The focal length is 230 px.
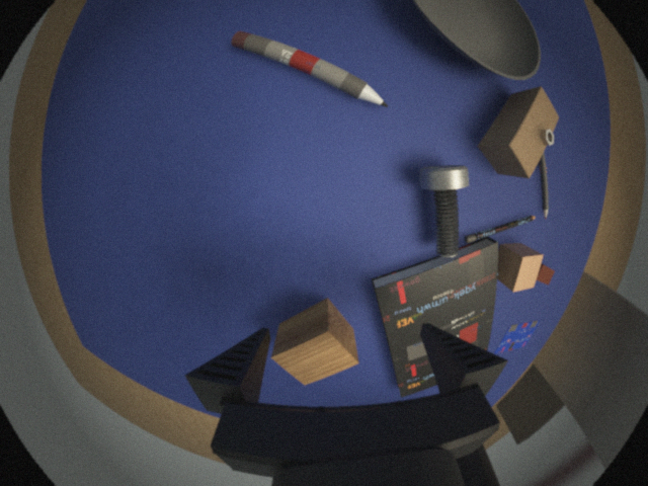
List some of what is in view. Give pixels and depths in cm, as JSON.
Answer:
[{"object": "bolt", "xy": [446, 204], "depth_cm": 14.4}, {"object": "pencil", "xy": [497, 229], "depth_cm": 17.1}, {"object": "box", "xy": [519, 133], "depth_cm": 10.8}, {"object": "book", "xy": [438, 303], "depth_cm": 18.3}, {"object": "marker", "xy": [307, 65], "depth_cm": 12.4}, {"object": "nut", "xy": [544, 137], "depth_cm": 10.3}]

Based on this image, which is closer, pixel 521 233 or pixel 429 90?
pixel 429 90

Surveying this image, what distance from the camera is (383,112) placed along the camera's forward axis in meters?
0.148

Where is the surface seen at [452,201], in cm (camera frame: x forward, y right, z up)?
(14.3, 9.3, 3.0)

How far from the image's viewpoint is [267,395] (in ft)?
0.832

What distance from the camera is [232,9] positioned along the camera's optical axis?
110 mm

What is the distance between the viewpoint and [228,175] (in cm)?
16.4

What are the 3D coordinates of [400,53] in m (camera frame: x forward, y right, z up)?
(0.129, 0.062, 0.154)

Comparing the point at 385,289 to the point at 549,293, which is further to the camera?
the point at 549,293

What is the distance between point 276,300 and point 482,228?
20.7 centimetres

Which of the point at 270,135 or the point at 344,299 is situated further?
the point at 344,299

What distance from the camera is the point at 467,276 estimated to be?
0.174 metres

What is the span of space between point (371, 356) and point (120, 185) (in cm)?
33.0

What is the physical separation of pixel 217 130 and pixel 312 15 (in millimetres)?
128

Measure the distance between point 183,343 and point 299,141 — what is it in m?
0.266

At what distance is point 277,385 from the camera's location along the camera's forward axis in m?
0.244

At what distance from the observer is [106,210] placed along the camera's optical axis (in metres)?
0.169

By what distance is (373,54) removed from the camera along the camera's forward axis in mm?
131
